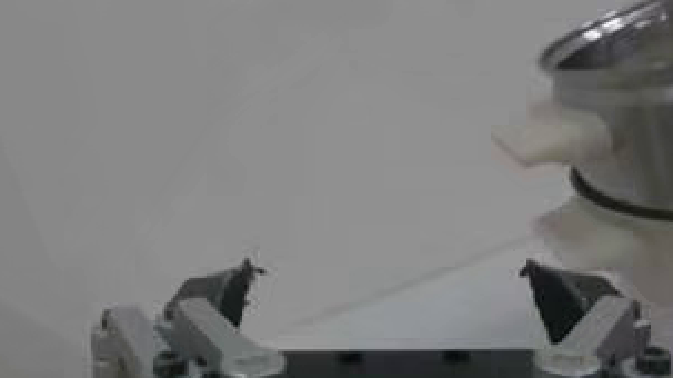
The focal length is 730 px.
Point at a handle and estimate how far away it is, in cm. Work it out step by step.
Location: (554, 136)
Endpoints: (494, 136), (607, 129)
Apparent size = sqrt((607 - 494)^2 + (136 - 129)^2) = 113 px
True size: about 5.4 cm
Depth = focal length * true size / apparent size = 730 * 5.4 / 113 = 34.9 cm
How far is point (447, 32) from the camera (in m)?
0.703
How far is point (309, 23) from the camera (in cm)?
68.1
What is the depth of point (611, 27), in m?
0.458
